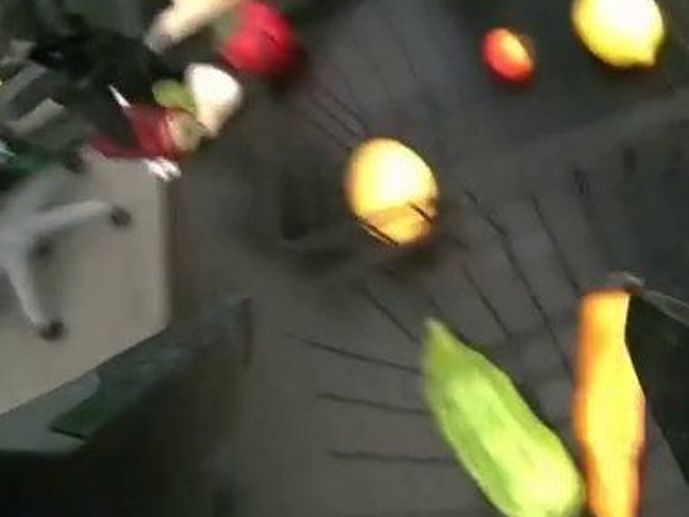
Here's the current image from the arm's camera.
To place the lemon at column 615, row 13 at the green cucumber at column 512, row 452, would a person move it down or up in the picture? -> down
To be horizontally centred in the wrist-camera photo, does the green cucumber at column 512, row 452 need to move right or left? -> left
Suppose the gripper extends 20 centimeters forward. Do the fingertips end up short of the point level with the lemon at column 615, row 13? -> yes
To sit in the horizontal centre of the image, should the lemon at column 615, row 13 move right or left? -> left
